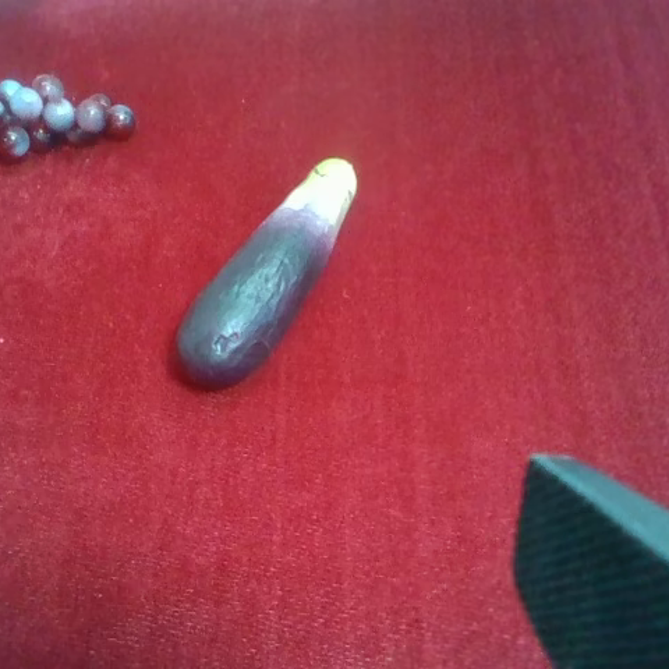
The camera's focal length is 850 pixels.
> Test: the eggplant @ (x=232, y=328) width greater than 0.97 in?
yep
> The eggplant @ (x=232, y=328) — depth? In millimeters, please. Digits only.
390
